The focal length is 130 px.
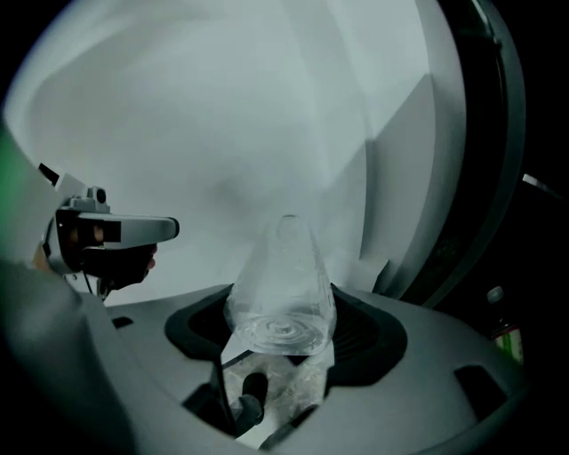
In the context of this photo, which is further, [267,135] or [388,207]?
[388,207]

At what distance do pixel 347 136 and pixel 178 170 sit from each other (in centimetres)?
43.2

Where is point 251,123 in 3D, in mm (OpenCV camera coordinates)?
(-77, -239, 273)

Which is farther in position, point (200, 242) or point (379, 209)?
point (379, 209)

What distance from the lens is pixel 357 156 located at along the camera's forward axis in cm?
33.5

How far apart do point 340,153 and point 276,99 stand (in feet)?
0.79

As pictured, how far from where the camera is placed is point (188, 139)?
8.35 inches

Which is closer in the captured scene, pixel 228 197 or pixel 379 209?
pixel 228 197

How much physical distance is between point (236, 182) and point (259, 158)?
0.09m

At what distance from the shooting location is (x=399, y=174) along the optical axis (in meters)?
0.32

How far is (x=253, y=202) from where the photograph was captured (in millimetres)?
351

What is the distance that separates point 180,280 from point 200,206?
20.2 cm

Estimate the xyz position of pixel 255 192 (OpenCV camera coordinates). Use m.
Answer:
(-0.073, -0.080, 0.345)

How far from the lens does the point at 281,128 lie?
320 mm

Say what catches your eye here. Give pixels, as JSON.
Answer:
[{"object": "bottle", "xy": [282, 290]}]

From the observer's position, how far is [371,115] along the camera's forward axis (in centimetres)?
28.5

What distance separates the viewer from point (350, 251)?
55.0cm

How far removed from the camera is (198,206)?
270 millimetres
